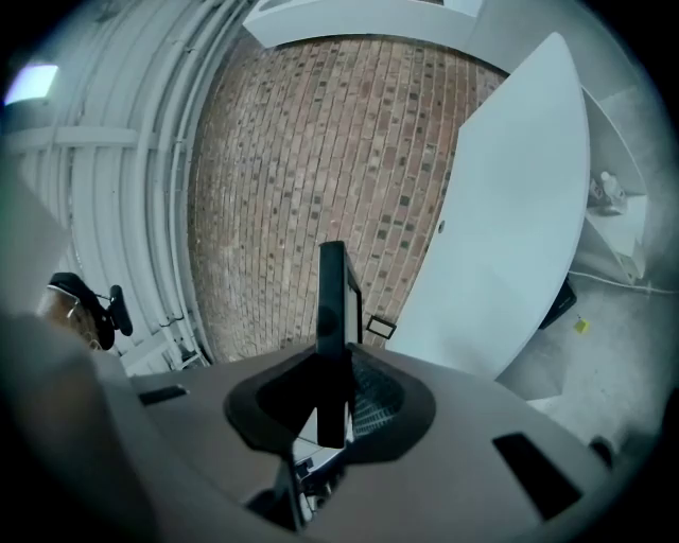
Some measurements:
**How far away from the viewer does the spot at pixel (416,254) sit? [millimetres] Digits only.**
729

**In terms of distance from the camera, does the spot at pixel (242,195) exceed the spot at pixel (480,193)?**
yep

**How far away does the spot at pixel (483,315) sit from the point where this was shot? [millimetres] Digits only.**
253

